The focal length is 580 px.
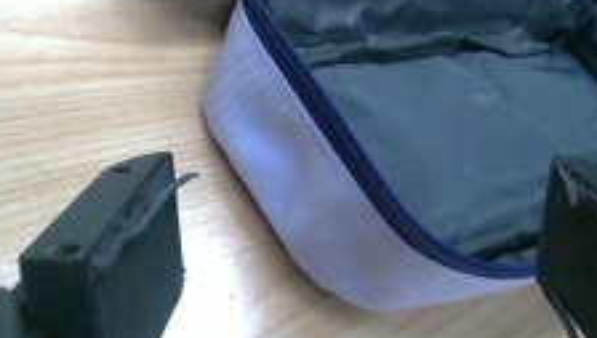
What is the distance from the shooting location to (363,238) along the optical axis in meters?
0.146

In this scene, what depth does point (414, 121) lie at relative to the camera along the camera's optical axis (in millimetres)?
221

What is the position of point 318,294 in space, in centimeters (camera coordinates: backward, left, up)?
(-17.0, -0.6, -3.7)

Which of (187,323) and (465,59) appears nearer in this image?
(187,323)

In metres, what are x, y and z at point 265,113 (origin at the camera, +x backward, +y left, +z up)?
(-0.169, 0.009, 0.016)

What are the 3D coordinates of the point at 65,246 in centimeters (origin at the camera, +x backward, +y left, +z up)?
(-7.1, 2.8, -0.9)

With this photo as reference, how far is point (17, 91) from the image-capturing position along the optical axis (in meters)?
0.174

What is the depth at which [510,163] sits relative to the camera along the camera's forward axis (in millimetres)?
227

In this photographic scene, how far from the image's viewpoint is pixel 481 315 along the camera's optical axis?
187mm

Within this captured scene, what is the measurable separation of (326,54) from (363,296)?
0.099m

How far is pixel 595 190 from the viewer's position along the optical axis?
0.280 feet

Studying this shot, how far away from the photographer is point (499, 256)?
0.185 meters

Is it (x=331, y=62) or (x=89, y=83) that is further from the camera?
(x=331, y=62)

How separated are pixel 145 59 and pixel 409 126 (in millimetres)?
97

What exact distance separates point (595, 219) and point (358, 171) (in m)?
0.067

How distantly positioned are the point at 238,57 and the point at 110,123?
44 millimetres

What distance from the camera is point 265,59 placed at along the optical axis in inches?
6.69

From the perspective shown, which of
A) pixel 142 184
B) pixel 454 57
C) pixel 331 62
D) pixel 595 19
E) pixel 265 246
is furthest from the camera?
pixel 595 19

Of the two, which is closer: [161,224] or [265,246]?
[161,224]

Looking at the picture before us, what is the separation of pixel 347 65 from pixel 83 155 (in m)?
0.103

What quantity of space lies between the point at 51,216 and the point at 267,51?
7.5cm

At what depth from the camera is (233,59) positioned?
0.179 meters

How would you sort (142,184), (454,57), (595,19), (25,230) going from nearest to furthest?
(142,184)
(25,230)
(454,57)
(595,19)
